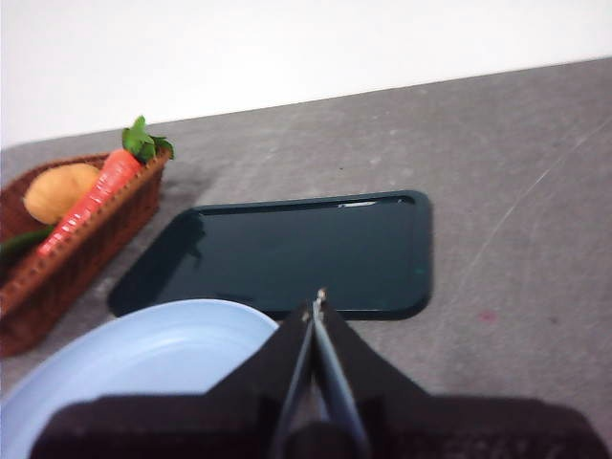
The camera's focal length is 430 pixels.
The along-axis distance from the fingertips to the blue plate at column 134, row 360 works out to 14.3 cm.
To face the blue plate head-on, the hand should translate 12.5 cm left and 12.2 cm down.
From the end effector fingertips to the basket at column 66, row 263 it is 30.3 cm.
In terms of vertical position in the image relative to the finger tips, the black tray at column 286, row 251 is further up.
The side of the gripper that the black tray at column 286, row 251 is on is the left.
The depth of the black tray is 37.0 cm.
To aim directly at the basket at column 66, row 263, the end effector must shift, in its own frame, down.
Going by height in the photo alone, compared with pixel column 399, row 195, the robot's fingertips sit lower.
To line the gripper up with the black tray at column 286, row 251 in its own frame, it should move 2.4 cm left and 8.1 cm down.
